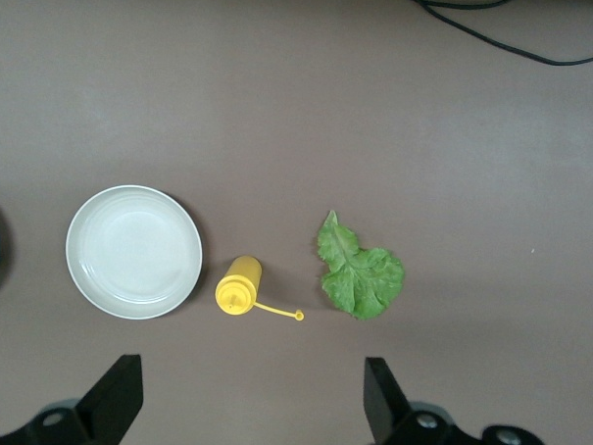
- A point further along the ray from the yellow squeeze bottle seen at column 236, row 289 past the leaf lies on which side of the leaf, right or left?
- Right.
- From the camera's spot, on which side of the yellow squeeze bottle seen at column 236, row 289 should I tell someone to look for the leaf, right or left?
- Right.
